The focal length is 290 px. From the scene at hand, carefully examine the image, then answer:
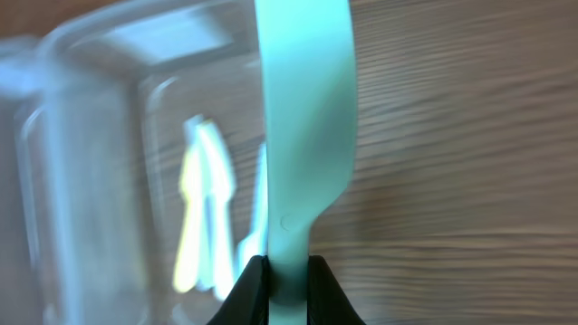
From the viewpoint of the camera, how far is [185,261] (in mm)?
311

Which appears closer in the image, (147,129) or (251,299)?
(251,299)

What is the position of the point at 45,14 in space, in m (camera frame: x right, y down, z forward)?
(-0.299, -0.181, 0.354)

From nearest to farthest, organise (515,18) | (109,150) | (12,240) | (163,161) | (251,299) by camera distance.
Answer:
(251,299) → (515,18) → (109,150) → (163,161) → (12,240)

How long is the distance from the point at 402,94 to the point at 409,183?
0.257 ft

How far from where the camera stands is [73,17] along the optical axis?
1.128ft

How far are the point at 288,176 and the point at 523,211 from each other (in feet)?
0.810

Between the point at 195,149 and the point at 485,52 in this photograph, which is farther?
the point at 195,149

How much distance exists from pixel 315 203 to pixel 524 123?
0.786 ft

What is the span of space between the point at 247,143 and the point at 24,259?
1.107 ft

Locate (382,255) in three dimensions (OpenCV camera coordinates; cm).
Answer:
(8.4, 8.4, 26.5)

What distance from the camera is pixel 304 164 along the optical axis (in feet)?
0.276

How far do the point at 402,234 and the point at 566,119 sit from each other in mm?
155

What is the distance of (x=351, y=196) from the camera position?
27.0 cm

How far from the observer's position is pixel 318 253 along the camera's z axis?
0.914 ft

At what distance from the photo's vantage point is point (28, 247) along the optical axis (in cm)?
36.7

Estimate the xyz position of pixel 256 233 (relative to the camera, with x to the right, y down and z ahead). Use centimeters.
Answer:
(-3.2, 6.9, 28.9)

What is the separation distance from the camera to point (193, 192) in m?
0.306

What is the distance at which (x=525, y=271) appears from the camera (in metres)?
0.238

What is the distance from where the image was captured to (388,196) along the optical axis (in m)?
0.263

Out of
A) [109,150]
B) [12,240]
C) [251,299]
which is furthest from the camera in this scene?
[12,240]

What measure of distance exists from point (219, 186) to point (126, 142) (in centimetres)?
12.9

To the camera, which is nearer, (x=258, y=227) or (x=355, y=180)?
(x=355, y=180)
